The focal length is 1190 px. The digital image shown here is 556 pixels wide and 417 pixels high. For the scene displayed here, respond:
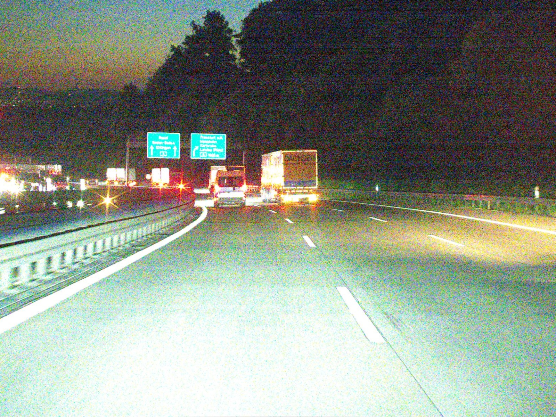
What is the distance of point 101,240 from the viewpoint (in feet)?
75.2

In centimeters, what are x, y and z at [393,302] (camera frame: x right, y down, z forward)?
(154, 125, 1589)

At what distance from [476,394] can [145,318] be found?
18.6ft

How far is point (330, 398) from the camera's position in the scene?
860cm

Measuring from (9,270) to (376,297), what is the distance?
16.3 feet

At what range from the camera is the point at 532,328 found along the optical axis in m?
13.1

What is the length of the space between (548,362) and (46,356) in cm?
446

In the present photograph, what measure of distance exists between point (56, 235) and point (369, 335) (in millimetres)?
7625

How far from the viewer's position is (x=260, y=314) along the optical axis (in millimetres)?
14251

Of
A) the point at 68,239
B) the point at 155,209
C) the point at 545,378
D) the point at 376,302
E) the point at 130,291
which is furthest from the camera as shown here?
the point at 155,209

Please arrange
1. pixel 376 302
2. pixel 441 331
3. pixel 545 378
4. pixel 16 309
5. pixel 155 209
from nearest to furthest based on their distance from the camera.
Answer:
pixel 545 378 → pixel 441 331 → pixel 16 309 → pixel 376 302 → pixel 155 209

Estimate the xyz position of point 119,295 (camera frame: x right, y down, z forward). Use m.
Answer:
(-2.19, 1.20, 16.49)

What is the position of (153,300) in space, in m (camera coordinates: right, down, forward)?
(-1.67, 1.22, 15.92)

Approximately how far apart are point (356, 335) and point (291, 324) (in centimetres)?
121

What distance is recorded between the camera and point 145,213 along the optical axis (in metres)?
30.1

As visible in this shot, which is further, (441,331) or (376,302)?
(376,302)

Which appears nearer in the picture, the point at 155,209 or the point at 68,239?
the point at 68,239

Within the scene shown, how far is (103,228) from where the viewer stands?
75.8ft

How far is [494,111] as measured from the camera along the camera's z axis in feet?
263

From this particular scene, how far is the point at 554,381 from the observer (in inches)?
384

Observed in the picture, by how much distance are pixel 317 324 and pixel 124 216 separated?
13.5 m

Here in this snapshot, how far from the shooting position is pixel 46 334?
12261 mm

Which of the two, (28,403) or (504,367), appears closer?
(28,403)
